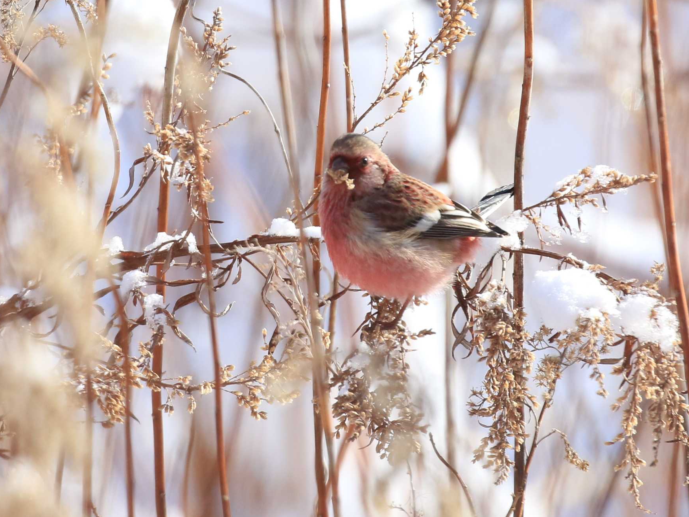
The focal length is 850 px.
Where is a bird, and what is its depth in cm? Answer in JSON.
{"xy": [395, 223], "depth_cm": 38.6}
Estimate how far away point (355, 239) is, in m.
0.368
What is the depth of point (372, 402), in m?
0.294
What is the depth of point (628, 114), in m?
0.499
